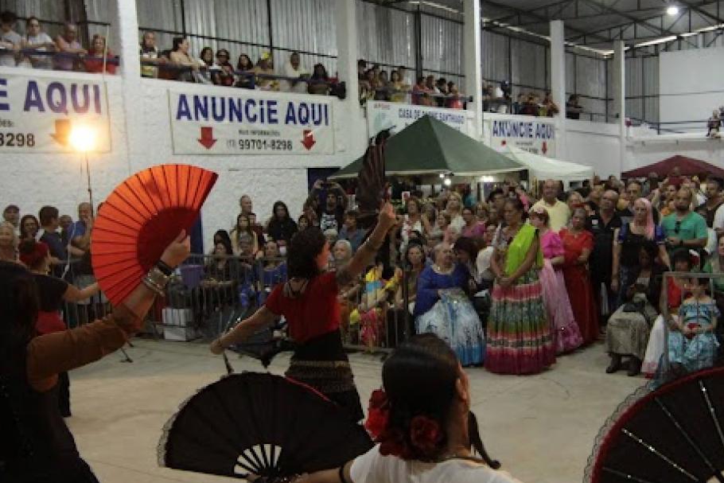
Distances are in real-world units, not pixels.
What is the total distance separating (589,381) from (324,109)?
10.8m

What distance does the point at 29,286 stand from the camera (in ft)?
8.52

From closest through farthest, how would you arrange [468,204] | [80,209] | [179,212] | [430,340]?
1. [430,340]
2. [179,212]
3. [80,209]
4. [468,204]

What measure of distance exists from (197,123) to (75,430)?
843 cm

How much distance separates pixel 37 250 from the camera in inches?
199

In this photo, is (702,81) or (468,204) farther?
(702,81)

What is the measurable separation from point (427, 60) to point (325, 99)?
342 inches

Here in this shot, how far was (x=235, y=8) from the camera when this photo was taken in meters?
19.5

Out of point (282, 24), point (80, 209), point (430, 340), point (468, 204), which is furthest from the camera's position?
point (282, 24)

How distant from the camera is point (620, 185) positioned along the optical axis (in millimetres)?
14572

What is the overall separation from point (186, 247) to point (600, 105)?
110 feet

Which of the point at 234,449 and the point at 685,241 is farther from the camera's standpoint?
the point at 685,241

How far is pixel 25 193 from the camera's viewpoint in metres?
12.3

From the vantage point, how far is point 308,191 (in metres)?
16.4

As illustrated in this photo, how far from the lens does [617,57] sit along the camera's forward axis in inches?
1160

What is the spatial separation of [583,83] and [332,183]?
69.7 ft

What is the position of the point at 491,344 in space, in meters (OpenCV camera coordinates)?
(1.24, 0.99, 7.70)

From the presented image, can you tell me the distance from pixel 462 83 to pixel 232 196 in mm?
13367

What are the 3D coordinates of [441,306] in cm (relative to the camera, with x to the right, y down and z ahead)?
(79, 64, 790)

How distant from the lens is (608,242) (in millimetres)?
8522

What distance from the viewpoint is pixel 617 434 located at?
1702mm

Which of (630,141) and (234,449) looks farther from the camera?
(630,141)

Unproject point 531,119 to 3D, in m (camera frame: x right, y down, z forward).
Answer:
(5.04, -3.62, 23.91)
